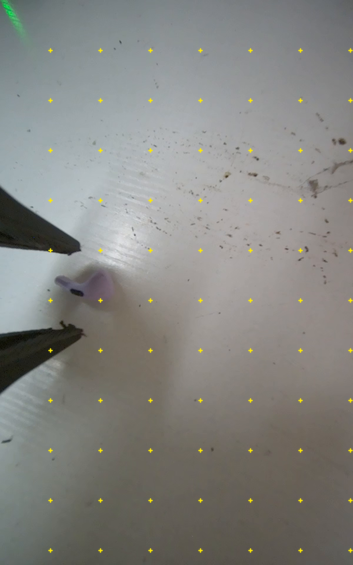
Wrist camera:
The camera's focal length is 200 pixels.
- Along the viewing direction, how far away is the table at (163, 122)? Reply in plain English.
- It's roughly 12.1 cm from the lens.
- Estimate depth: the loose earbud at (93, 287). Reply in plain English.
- It's 10.5 cm away.
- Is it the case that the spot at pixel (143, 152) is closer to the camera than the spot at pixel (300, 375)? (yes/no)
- no
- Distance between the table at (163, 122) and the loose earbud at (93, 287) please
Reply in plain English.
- They're about 10.8 cm apart.
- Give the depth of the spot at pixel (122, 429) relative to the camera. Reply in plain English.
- Looks like 9.8 cm.
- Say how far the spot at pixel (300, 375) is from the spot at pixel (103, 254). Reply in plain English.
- Looks like 11.5 cm.
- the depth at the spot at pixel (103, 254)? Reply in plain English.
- Somewhere near 11.3 cm.
